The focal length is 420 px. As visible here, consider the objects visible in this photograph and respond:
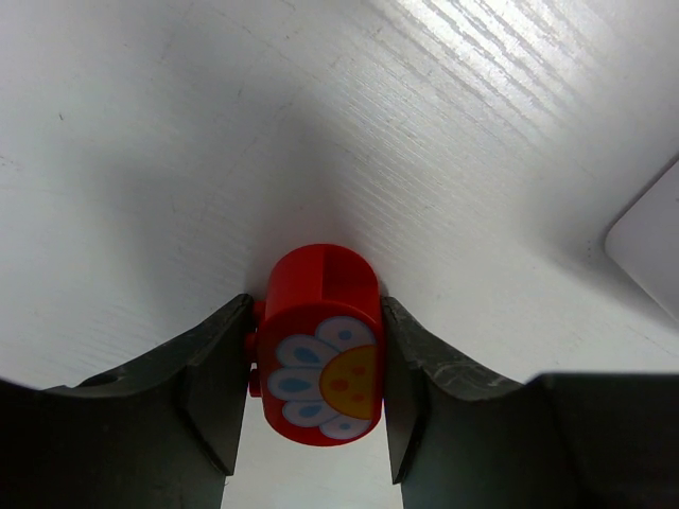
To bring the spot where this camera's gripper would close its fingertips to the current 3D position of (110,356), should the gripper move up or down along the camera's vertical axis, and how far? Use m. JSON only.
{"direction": "down", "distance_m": 0.022}

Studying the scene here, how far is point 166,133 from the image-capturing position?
0.385ft

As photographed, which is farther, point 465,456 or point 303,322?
point 303,322

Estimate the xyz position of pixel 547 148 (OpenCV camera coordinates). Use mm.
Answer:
(64, -32, 122)

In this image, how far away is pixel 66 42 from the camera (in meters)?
0.10

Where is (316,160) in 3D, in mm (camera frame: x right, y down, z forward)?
(-4, -29, 122)

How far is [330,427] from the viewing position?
0.13 meters

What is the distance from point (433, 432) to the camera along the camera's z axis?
0.224ft

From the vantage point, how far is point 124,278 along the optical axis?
142mm

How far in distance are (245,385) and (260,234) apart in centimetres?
4.8

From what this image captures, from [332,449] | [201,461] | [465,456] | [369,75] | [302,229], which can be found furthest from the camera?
[332,449]

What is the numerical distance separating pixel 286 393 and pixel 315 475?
10.5 cm

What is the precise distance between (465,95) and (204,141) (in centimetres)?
7.4

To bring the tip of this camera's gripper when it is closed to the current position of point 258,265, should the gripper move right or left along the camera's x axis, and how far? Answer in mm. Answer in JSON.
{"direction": "left", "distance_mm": 19}

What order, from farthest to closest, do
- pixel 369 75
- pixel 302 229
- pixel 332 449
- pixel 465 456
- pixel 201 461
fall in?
1. pixel 332 449
2. pixel 302 229
3. pixel 369 75
4. pixel 201 461
5. pixel 465 456

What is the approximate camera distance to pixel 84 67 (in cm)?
10.8

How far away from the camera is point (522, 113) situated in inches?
4.57

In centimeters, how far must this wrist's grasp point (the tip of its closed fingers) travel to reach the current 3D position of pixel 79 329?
9.0

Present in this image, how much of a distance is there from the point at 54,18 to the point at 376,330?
114mm

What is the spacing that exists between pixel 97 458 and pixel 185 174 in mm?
87

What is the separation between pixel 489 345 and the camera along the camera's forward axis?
162 mm

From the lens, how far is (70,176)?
0.12 meters

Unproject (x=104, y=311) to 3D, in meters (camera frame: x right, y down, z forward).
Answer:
(-0.082, 0.019, 0.150)

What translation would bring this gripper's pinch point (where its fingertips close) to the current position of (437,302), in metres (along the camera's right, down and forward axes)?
(0.044, -0.001, 0.001)

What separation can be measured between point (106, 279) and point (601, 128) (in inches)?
6.42

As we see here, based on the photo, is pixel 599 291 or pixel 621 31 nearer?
pixel 621 31

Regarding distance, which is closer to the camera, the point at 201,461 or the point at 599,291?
the point at 201,461
